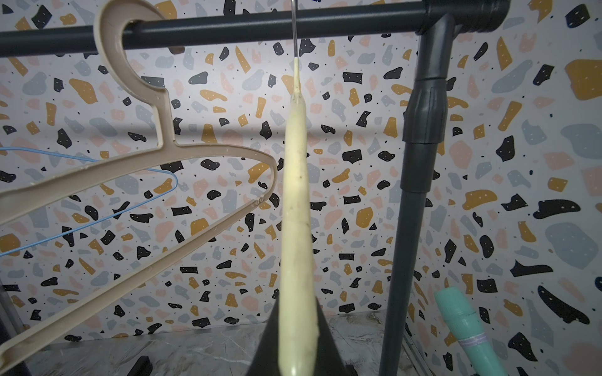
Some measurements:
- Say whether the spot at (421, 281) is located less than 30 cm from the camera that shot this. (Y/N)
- N.
